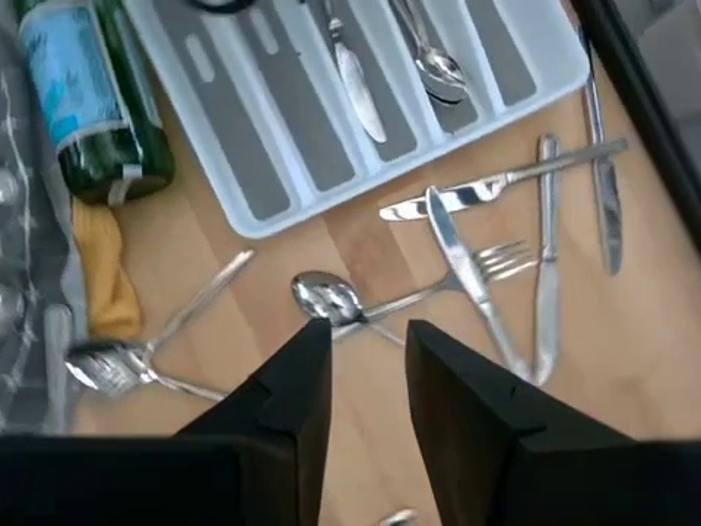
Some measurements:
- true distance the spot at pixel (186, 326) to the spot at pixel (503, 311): 26.8 cm.
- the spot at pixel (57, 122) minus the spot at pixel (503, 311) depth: -10.9 cm.
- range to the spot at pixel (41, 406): 35.3 cm.
